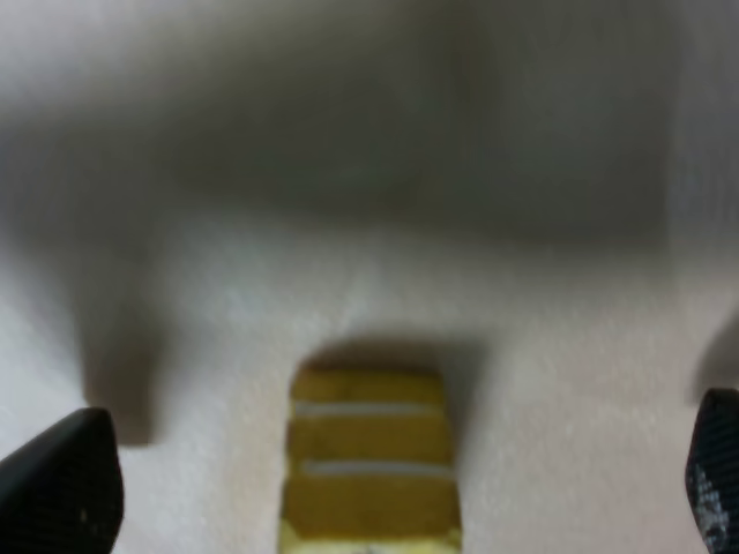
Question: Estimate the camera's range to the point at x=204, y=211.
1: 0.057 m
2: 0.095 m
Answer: 2: 0.095 m

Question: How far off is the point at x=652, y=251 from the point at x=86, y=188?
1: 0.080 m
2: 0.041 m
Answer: 1: 0.080 m

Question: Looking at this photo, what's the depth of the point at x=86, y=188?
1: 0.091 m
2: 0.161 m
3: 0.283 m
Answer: 1: 0.091 m

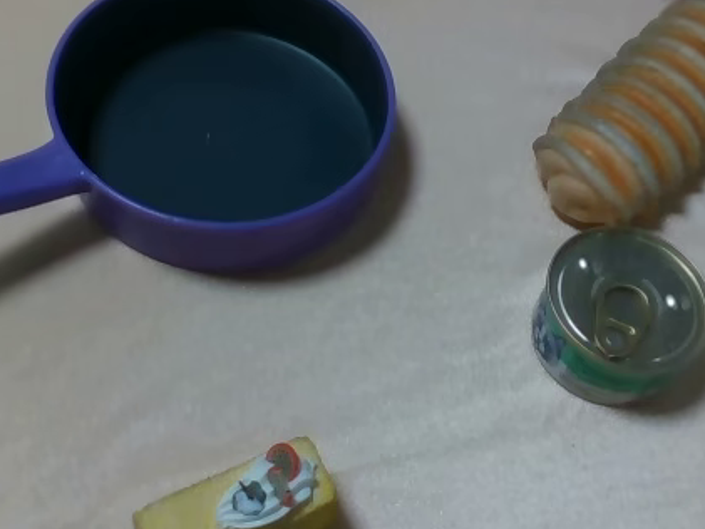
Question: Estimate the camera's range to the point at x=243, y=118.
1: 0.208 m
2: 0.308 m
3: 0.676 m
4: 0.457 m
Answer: 4: 0.457 m

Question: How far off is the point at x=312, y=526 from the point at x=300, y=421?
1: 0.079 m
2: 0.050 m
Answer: 2: 0.050 m

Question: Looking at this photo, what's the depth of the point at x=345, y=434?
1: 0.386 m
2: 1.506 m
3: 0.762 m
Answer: 1: 0.386 m

